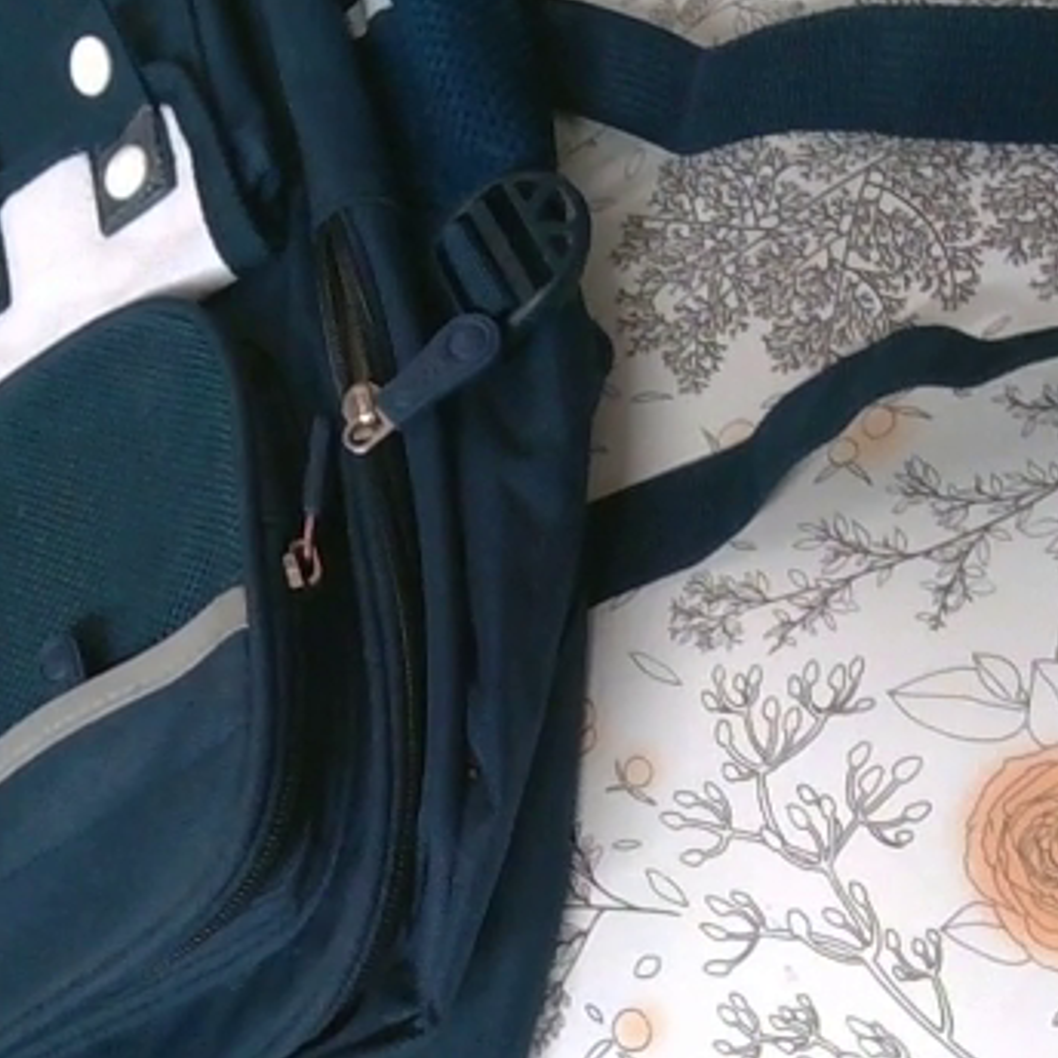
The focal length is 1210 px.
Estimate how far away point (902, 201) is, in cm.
25.0
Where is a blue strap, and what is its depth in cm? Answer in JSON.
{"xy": [988, 75], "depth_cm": 23.8}
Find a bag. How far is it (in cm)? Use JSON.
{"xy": [118, 555], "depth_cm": 26.7}
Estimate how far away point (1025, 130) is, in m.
0.237
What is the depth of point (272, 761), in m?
0.232
